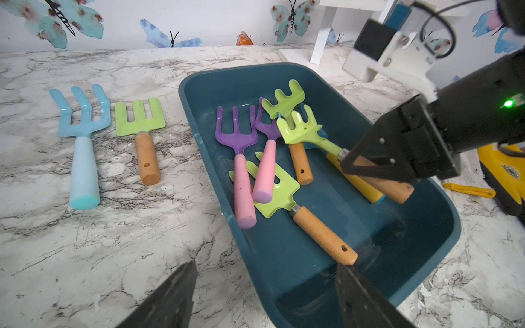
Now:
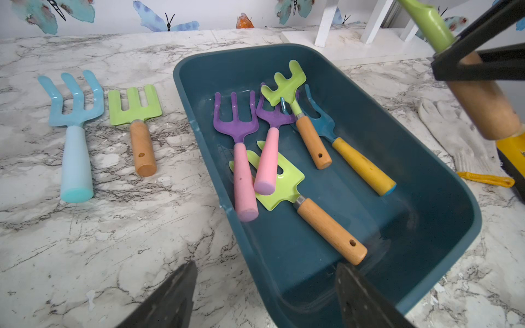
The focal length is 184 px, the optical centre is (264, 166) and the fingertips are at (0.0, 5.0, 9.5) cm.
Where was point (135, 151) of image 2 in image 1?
[140, 161]
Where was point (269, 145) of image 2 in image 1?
[266, 156]
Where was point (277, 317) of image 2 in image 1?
[275, 318]
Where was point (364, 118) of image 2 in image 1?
[356, 132]
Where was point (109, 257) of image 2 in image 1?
[114, 261]
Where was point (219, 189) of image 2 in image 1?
[220, 197]
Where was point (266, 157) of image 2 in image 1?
[264, 168]
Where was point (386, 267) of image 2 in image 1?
[376, 272]
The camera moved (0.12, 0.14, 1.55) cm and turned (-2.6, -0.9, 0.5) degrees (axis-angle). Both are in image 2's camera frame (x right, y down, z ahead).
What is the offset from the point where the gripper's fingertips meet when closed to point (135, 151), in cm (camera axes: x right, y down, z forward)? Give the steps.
Match in image 1: (140, 161)
Lens distortion: small
Corrected for the turn = (140, 161) rotated by (2.6, 0.9, -0.5) degrees = (144, 154)
Shift in x = 144 - 135 = 9 px, too small to triangulate
Depth by eye ≈ 22.4 cm
Right of the camera = (x - centre x) · depth / focal length = (135 - 264) · 22.4 / 184 = -15.7 cm
Down from the camera = (y - centre y) · depth / focal length = (151 - 166) · 22.4 / 184 = -1.8 cm
Offset = (right, down, depth) - fingertips = (-15.7, -1.8, 22.4) - (0.0, 5.0, 9.5) = (-15.7, -6.8, 12.9) cm
Would closing now pinch that exact spot? no
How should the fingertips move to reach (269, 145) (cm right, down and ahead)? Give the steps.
Match in image 1: (266, 156)
Lens distortion: small
Corrected for the turn = (266, 156) rotated by (2.6, 0.9, -0.5) degrees = (269, 148)
Shift in y = 148 - 145 = 3 px, too small to triangulate
Depth by eye ≈ 23.8 cm
Right of the camera ≈ 0.5 cm
Down from the camera ≈ -2.6 cm
Offset = (right, down, depth) - fingertips = (0.5, -2.6, 23.8) - (0.0, 5.0, 9.5) = (0.5, -7.6, 14.3) cm
Would closing now pinch that exact spot? no
